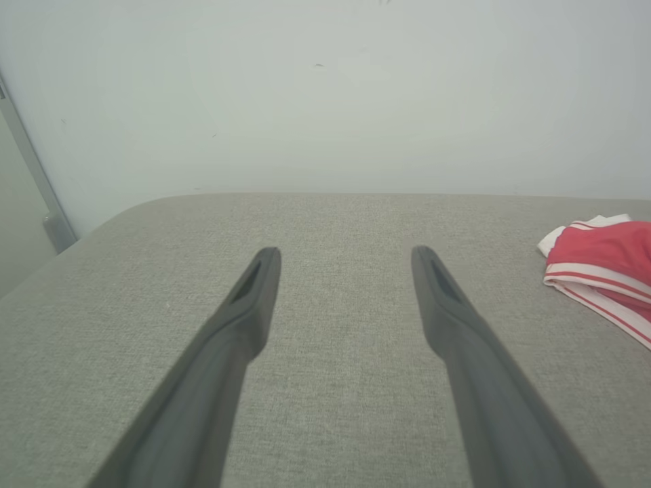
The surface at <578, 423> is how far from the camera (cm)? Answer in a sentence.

From the viewpoint of this photo, the surface at <578, 423> is 18.3 centimetres away.

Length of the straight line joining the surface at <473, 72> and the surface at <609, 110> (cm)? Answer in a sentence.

The straight-line distance between the surface at <473, 72> and the surface at <609, 110> is 25.1 centimetres.

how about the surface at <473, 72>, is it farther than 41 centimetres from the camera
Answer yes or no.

yes

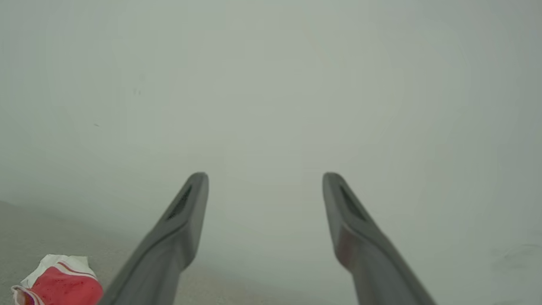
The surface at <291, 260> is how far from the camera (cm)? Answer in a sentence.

From the viewpoint of this photo, the surface at <291, 260> is 57.8 centimetres away.

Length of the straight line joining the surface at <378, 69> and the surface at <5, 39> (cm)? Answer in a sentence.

The straight-line distance between the surface at <378, 69> and the surface at <5, 39> is 82.4 centimetres.

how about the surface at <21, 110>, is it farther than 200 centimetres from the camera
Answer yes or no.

no

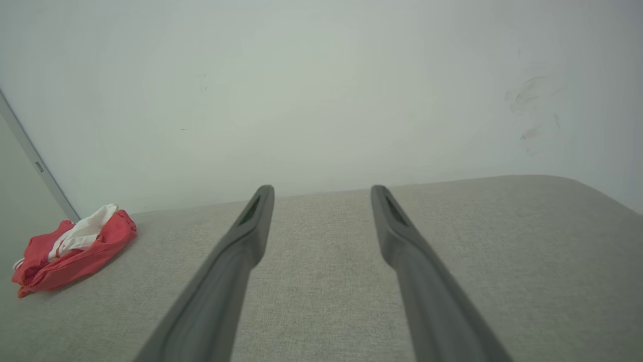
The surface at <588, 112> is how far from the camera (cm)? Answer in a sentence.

From the viewpoint of this photo, the surface at <588, 112> is 50.8 centimetres away.

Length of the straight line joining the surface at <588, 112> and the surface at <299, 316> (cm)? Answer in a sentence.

The straight-line distance between the surface at <588, 112> and the surface at <299, 316> is 72.0 centimetres.

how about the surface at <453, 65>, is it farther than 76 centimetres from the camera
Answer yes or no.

no

